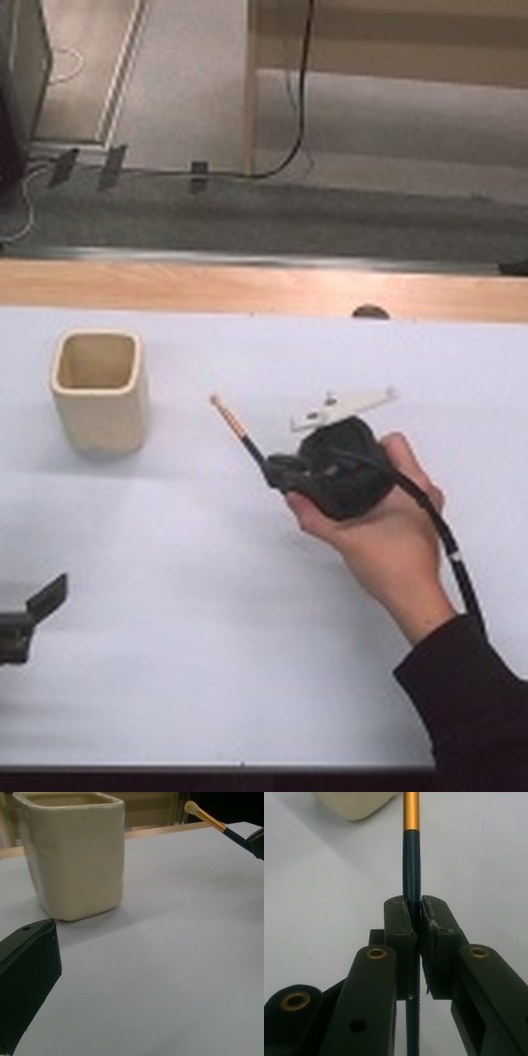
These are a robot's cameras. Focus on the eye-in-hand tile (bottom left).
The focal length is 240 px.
Looking at this photo, what's the depth of the thin brush at (228, 831)?
A. 25 cm
B. 39 cm
A

Which sits further from the lens, the cream square cup at (72, 853) or the spot at (225, 1023)?
A. the spot at (225, 1023)
B. the cream square cup at (72, 853)
B

Please report the distance between the lens and the spot at (188, 1032).
A. 16 cm
B. 8 cm
A

In this picture, how far from the camera is the spot at (203, 971)?
A. 20 cm
B. 87 cm
C. 42 cm
D. 10 cm
A

What is the Euclidean distance between the thin brush at (228, 831) and the cream square cup at (72, 853)?
A. 17 cm
B. 25 cm
C. 11 cm
A

distance from camera to the spot at (243, 1032)?
A. 8 cm
B. 16 cm
B

If I'm looking through this camera, how far away is the spot at (12, 835)?
A. 269 cm
B. 149 cm
C. 83 cm
B

I'd like to know which is nearer the camera: the spot at (12, 979) or the spot at (90, 945).
A. the spot at (12, 979)
B. the spot at (90, 945)
A

